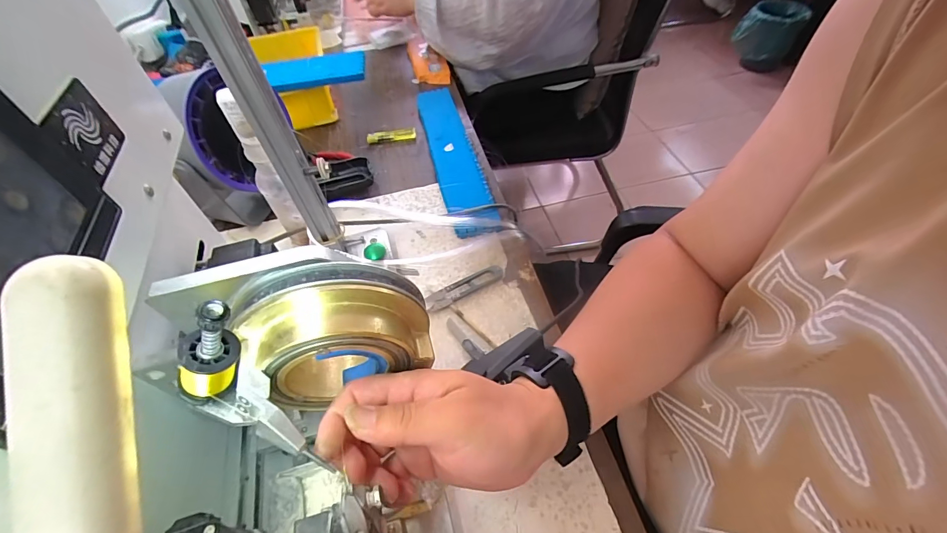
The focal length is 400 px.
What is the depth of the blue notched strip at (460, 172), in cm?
59.7
